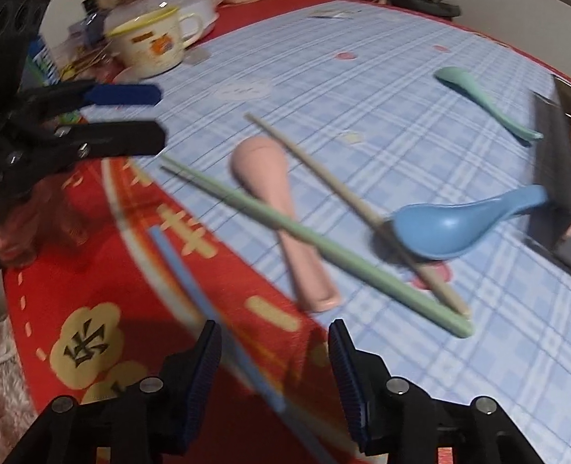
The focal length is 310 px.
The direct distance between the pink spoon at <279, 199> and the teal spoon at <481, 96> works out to 24.2 centimetres.
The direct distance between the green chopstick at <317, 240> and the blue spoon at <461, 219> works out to 8.5 centimetres.
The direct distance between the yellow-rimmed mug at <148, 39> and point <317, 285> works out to 36.5 centimetres.
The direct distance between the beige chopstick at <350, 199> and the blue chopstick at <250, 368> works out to 11.4 centimetres.
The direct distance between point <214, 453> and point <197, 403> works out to 6.3 centimetres.
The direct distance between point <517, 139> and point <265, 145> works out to 22.7 centimetres.
